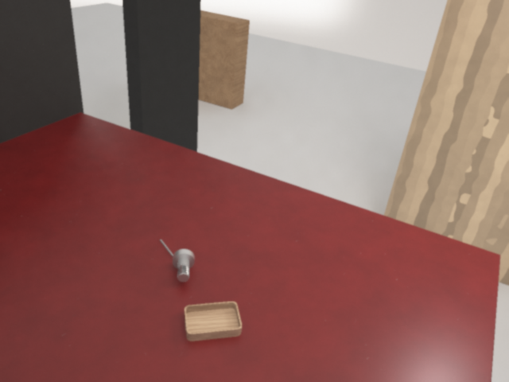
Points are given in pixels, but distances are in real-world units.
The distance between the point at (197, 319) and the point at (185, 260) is 114 mm.
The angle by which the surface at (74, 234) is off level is 0°.
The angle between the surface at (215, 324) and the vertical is 90°.
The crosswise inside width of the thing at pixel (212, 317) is 53 mm.
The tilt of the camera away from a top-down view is 58°.
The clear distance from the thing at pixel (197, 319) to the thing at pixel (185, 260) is 58 mm.
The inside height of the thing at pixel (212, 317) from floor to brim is 14 mm.
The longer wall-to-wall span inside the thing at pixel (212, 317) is 79 mm.
